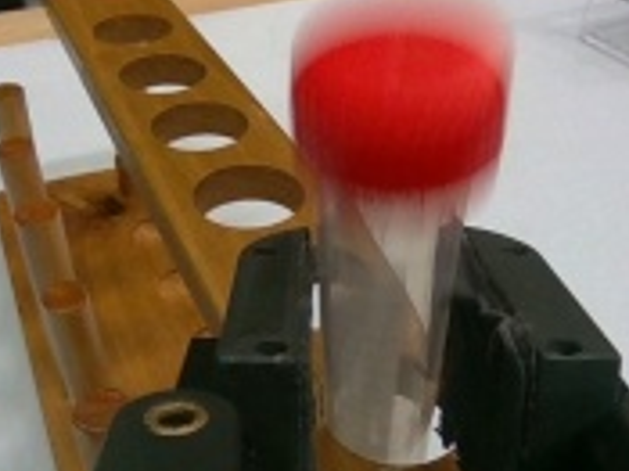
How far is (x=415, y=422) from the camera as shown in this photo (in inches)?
3.63

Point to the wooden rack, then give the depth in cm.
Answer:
(149,44), 21.4 cm

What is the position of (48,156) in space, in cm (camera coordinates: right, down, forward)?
(-11.2, -3.3, 32.8)

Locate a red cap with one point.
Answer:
(397,109)

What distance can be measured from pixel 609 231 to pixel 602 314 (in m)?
0.049

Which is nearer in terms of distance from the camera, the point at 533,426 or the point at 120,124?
the point at 533,426

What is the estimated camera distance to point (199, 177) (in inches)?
6.47

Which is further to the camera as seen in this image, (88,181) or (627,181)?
(627,181)

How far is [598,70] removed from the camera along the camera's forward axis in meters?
0.413

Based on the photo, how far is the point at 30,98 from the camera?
36.7cm

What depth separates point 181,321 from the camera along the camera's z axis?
231mm

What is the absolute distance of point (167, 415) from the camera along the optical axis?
0.070m

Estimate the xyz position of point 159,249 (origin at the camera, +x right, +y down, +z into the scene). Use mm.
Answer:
(-51, 5, 258)

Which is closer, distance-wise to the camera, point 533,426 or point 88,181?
point 533,426

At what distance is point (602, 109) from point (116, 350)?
10.54 inches

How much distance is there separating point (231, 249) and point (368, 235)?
63mm

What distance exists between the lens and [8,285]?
0.262 m

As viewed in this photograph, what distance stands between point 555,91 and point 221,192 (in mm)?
270

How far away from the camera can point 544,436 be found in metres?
0.074
